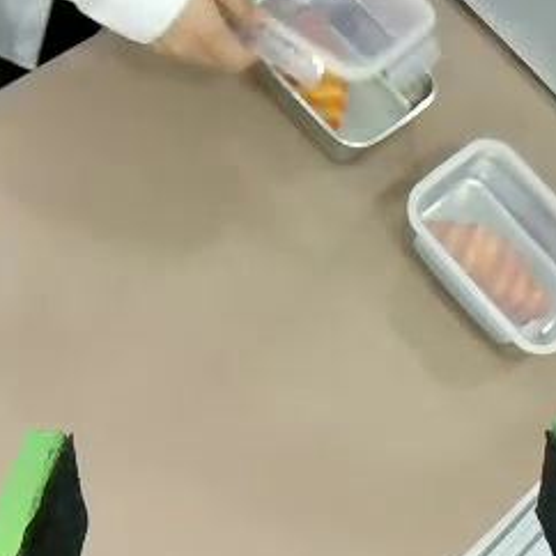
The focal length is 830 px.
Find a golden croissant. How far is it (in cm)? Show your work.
Location: (488, 258)
Opposite edges: (458, 223), (543, 316)
Size in pixels = √((543 - 458)² + (316 - 223)²) = 126 px
Physical size ≈ 11.8 cm
Depth = focal length · physical size / size in pixels = 830 · 11.8 / 126 = 77.7 cm
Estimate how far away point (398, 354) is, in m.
0.726
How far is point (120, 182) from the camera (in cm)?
74.3
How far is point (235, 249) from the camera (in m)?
0.738
